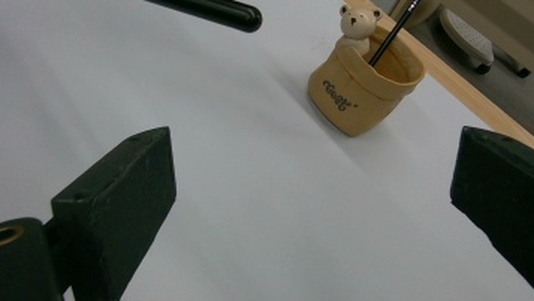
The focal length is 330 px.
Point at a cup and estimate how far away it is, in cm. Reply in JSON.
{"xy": [358, 93], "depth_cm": 27.3}
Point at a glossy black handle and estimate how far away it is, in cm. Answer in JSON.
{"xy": [205, 5], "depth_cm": 14.4}
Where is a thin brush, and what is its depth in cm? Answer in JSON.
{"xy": [406, 15], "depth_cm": 28.9}
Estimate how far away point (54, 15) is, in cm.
28.8
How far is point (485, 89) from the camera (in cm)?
166.4
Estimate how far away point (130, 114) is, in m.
0.252
